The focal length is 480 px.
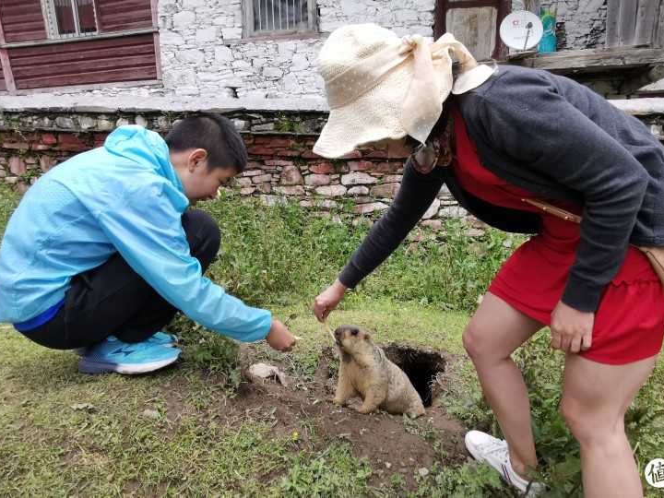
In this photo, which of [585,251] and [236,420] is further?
[236,420]

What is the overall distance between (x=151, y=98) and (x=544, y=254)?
5929 mm

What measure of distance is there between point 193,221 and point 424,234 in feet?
11.2

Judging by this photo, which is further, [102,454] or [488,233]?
[488,233]

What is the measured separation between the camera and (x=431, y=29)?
8801 millimetres

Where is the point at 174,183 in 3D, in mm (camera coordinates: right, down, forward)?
(-764, -322, 2399)

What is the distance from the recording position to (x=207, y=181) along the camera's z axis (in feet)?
8.18

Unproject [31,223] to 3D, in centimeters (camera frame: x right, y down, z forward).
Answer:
(-133, -11, 222)

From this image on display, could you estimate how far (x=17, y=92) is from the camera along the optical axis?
11310 mm

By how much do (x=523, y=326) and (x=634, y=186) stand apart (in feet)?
2.45

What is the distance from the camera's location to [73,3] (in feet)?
34.6

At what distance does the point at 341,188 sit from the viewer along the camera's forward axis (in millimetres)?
5924

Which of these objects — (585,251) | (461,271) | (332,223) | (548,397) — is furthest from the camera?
(332,223)

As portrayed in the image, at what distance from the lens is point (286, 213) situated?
5919 millimetres

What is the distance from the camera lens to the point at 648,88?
9108 mm

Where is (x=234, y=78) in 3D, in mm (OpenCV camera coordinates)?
(-1904, -3353, 9615)

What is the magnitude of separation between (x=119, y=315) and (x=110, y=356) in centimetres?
34

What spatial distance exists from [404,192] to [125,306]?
1.47 metres

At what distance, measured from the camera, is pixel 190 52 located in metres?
9.65

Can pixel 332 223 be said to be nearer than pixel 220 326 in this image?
No

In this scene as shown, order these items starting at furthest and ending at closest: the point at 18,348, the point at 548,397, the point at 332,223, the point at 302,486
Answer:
the point at 332,223 > the point at 18,348 > the point at 548,397 > the point at 302,486

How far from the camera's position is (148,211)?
7.12 feet

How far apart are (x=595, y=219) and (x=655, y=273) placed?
0.35 m
